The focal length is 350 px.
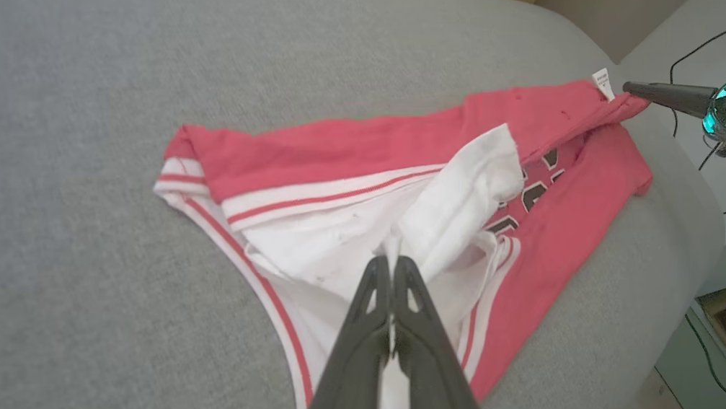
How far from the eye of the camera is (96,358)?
13.7cm

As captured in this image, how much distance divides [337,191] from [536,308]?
14.9 centimetres

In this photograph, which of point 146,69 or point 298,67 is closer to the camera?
point 146,69

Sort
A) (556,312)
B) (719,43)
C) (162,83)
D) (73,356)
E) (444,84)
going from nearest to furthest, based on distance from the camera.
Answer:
(73,356)
(162,83)
(556,312)
(444,84)
(719,43)

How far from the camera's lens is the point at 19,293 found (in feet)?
0.46

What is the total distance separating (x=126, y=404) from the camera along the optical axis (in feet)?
0.43

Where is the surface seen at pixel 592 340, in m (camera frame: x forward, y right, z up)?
(0.251, 0.178, -0.105)

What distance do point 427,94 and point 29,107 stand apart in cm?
25.2

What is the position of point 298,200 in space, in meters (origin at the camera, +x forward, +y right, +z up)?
(0.184, -0.033, 0.002)

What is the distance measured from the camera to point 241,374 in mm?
151

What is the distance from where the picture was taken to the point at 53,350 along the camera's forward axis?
0.438 feet

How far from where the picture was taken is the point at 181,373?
0.473 ft

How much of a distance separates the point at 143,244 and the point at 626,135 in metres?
0.45

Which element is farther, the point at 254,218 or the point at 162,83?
the point at 162,83

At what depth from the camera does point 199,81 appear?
224 millimetres

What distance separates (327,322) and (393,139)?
12.3cm

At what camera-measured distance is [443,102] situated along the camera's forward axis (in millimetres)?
303
